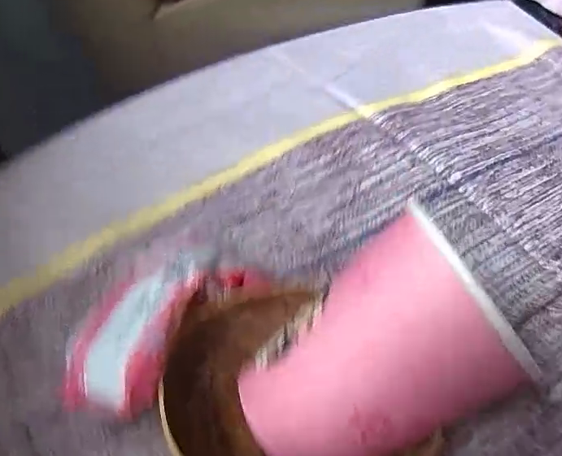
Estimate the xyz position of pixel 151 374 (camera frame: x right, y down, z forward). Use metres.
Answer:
(-0.047, 0.049, 0.168)

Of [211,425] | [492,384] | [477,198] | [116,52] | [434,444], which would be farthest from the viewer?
[116,52]

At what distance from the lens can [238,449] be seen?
0.179 m

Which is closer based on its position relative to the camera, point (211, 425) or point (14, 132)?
point (211, 425)

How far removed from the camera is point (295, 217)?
27.3 centimetres

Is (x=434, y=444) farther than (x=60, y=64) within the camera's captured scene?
No

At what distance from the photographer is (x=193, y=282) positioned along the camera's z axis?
7.50 inches

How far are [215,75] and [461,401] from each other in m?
0.325

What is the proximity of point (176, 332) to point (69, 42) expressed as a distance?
80.1 centimetres

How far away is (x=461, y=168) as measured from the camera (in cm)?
28.1

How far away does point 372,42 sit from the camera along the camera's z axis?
1.296 ft

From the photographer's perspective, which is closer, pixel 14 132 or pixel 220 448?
pixel 220 448

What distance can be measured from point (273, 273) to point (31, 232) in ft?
0.565

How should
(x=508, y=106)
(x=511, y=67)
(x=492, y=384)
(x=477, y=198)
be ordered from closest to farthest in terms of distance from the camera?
(x=492, y=384)
(x=477, y=198)
(x=508, y=106)
(x=511, y=67)

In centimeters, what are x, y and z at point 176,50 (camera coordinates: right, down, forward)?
(-22.7, -38.0, 100.2)

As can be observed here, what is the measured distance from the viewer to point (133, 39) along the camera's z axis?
3.116 feet

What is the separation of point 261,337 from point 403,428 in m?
0.081

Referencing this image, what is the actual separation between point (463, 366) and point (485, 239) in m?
0.134

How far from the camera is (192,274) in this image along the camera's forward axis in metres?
0.194

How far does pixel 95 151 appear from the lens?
1.135 ft

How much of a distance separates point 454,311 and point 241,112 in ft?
0.829

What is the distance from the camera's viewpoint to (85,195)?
1.036 ft

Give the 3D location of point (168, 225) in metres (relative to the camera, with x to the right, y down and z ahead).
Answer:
(-0.064, -0.003, 0.283)
